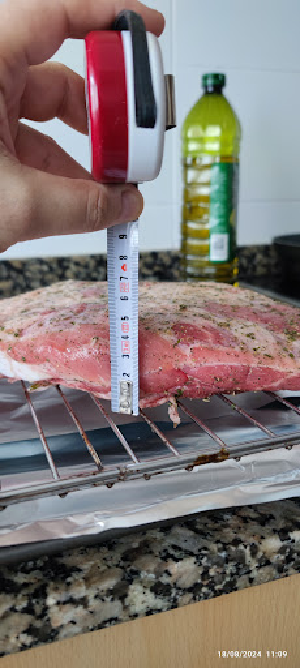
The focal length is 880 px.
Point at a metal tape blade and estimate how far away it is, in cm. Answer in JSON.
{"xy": [123, 316], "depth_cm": 52.6}
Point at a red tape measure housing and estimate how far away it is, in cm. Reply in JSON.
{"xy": [107, 106], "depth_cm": 45.0}
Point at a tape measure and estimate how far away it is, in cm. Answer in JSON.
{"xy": [125, 159], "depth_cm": 46.3}
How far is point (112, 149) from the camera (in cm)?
45.9
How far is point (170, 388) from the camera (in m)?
0.572
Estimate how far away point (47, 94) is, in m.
0.627
